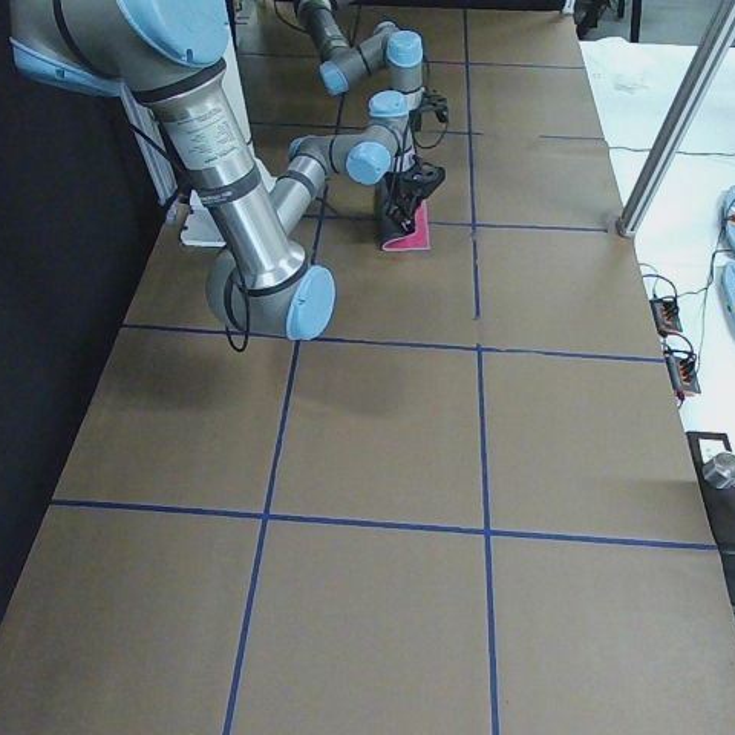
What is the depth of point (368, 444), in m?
1.11
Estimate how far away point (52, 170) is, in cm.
109.9
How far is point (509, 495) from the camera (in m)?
1.05
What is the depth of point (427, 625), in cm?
91.9
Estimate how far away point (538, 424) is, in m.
1.13
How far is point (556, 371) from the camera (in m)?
1.20
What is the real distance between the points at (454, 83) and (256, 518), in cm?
153.8
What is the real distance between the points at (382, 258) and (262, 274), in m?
0.61
